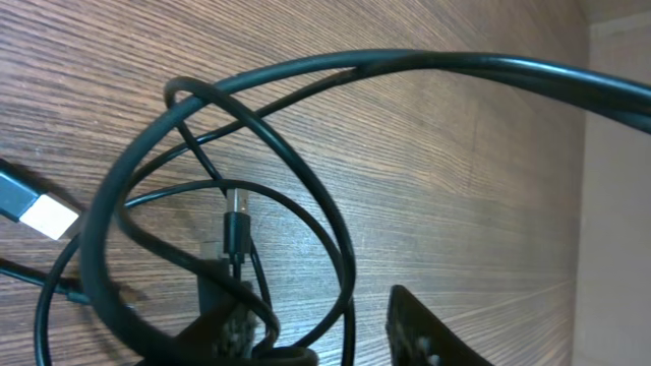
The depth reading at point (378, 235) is 9.6 in.
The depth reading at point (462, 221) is 12.9 in.
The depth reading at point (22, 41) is 4.5 in.
